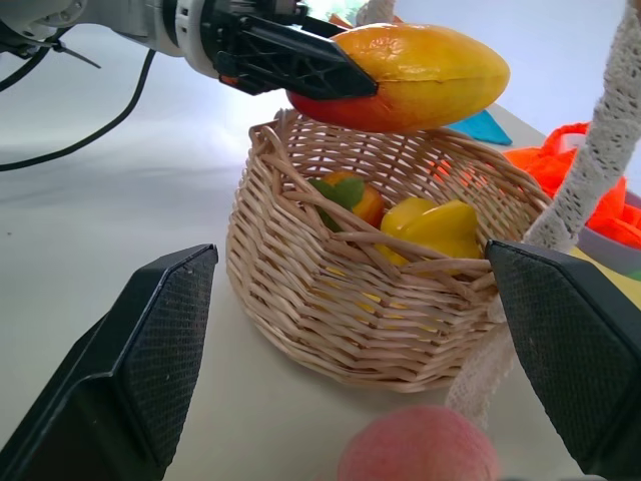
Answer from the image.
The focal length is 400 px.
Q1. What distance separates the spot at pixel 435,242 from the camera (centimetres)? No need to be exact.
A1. 28

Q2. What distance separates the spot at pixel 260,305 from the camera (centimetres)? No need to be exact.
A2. 23

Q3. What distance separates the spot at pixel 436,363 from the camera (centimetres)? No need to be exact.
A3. 21

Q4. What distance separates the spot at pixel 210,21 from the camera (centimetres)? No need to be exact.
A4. 21

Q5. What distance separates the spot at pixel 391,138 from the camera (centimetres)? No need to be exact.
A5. 32

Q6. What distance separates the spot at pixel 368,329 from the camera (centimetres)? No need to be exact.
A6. 19

